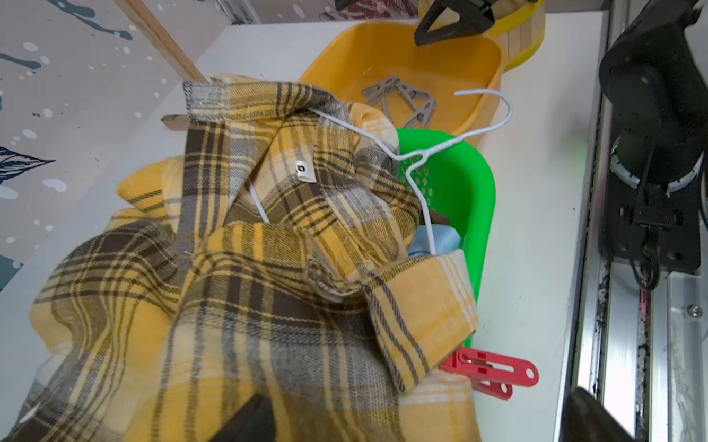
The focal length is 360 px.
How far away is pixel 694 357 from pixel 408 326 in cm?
23.3

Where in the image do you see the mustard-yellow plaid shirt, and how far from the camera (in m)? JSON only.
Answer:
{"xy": [262, 279], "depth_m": 0.186}

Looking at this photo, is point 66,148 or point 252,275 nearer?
point 252,275

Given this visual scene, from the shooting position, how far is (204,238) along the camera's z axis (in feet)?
0.75

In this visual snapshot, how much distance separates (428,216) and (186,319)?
6.48 inches

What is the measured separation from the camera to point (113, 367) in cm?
23.6

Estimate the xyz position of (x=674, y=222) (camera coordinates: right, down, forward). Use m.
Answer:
(0.267, 0.002, 0.260)

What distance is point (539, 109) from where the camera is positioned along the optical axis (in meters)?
0.38

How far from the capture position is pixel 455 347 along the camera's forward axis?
17.3cm

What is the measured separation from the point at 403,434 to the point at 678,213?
290 millimetres

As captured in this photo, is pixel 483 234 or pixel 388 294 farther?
pixel 483 234

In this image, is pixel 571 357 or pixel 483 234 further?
pixel 571 357

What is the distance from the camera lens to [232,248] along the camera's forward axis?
19.8 cm

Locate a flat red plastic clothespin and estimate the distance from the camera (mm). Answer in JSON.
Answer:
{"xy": [494, 372], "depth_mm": 180}

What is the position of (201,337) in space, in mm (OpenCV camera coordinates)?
(-59, 44, 158)

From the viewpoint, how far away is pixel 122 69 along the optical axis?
0.69 m

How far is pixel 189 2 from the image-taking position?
0.77 metres

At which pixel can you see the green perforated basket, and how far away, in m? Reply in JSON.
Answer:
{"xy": [460, 180], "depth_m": 0.274}

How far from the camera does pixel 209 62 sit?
2.383ft

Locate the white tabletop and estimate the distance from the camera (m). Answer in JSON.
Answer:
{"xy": [537, 224], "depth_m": 0.321}

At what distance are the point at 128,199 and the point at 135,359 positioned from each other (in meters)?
0.09

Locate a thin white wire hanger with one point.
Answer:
(422, 152)
